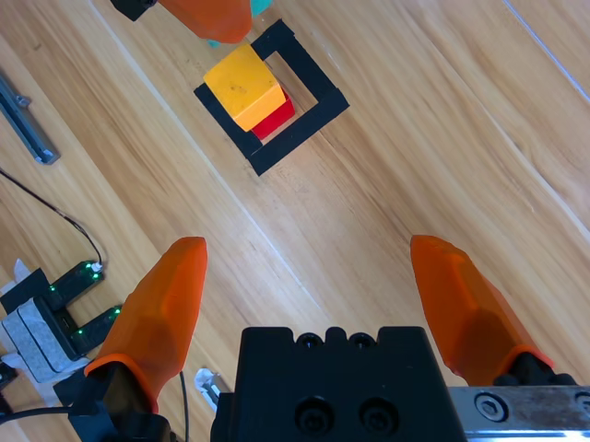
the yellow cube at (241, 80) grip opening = 0.04 m.
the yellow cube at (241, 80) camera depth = 0.25 m.
